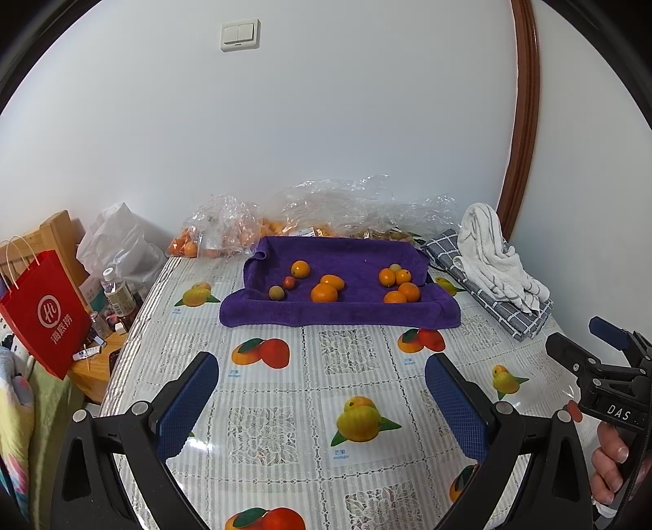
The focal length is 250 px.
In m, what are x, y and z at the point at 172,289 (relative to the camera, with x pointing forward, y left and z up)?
(0.427, 0.290, -0.013)

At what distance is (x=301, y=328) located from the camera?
0.381m

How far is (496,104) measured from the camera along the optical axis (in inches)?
17.65

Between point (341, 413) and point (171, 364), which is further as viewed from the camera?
point (171, 364)

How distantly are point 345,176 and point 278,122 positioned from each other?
0.211 meters

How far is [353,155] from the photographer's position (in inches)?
21.63

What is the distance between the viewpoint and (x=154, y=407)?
0.063 m

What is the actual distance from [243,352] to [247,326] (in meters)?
0.049

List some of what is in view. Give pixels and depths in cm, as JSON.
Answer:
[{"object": "purple towel", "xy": [340, 281], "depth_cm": 43.5}, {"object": "fruit-print tablecloth", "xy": [285, 391], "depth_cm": 29.4}]

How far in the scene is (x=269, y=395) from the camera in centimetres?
28.8

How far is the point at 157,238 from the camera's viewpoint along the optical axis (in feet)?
2.039

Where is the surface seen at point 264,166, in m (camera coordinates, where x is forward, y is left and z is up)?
(0.547, 0.138, 0.279)

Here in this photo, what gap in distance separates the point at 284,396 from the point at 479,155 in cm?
76.0

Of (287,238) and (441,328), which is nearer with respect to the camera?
(441,328)

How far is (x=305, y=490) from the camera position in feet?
0.640

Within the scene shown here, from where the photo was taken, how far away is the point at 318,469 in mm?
215

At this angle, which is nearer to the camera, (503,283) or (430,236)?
(503,283)

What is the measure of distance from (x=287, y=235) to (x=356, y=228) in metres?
0.155
